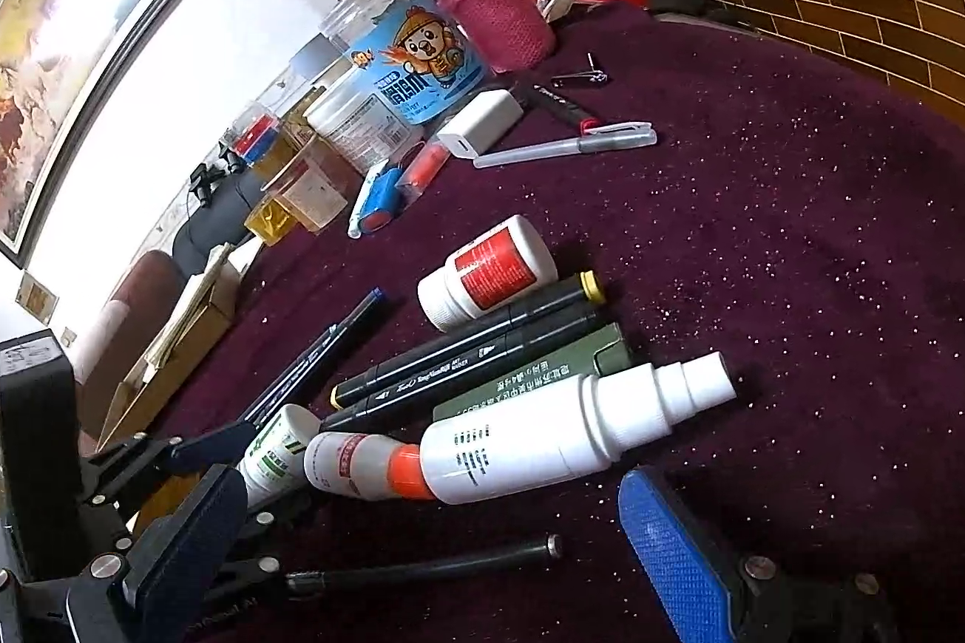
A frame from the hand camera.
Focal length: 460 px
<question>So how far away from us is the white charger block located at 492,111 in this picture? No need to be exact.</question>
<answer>It's about 31 cm away.</answer>
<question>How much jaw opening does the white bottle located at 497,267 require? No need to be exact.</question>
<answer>Approximately 3 cm.</answer>
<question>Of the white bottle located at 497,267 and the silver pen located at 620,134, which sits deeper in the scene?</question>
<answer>The more distant is the silver pen.</answer>
